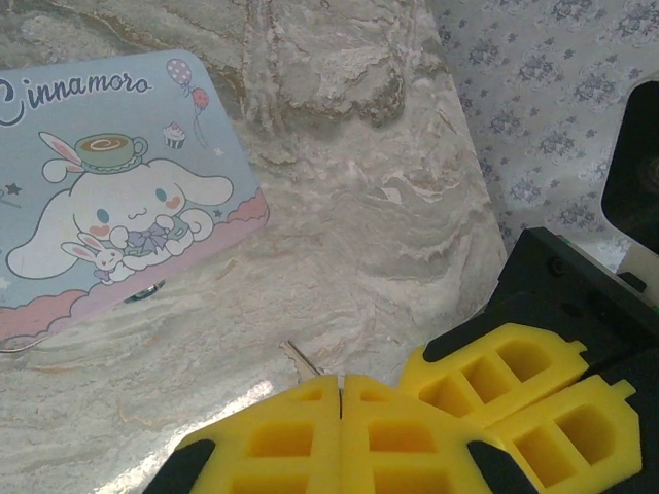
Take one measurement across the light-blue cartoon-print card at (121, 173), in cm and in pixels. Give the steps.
Actual span ≈ 13.6 cm
Endpoints: (107, 58), (136, 292)
Span in pixels = √((136 - 107)² + (292 - 58)²) = 236 px
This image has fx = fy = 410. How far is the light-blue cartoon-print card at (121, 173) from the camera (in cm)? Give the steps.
Distance = focal length · actual span / span in pixels = 410 · 13.6 / 236 = 23.6 cm
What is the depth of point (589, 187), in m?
0.598
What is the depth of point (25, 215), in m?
0.198
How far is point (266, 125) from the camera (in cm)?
38.9
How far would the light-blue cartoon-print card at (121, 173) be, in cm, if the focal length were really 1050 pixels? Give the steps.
Distance = focal length · actual span / span in pixels = 1050 · 13.6 / 236 = 60.5 cm
